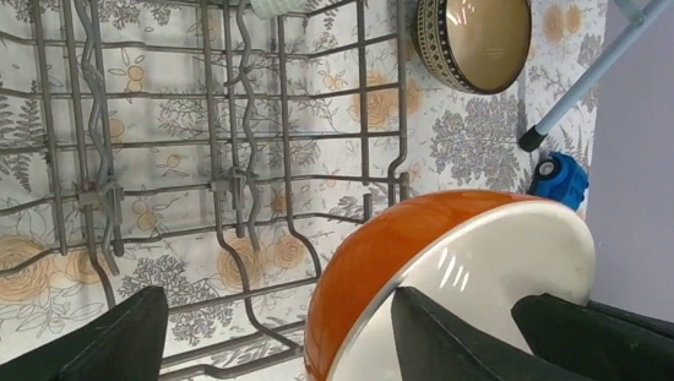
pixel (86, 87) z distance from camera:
0.297 m
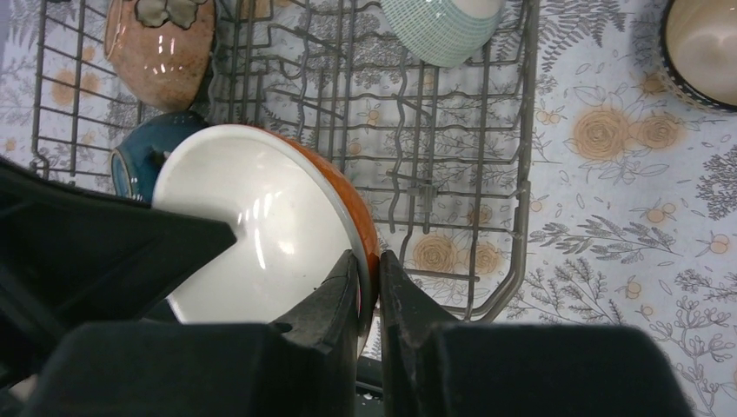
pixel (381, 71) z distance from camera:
0.358 m
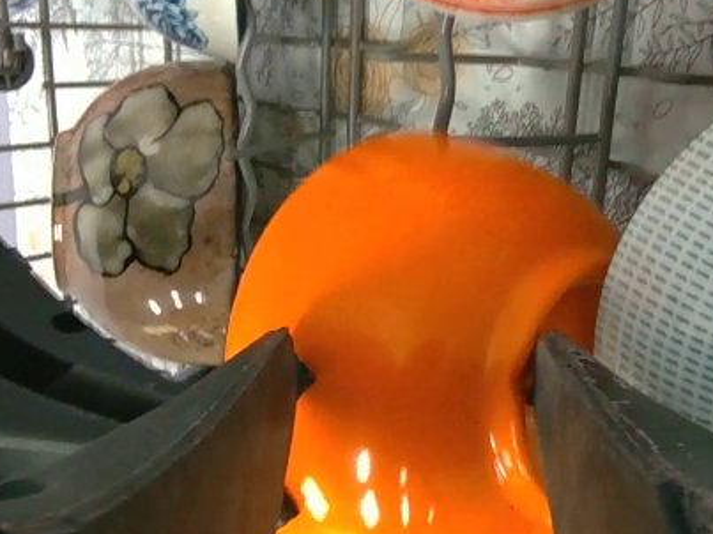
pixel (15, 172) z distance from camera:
0.609 m
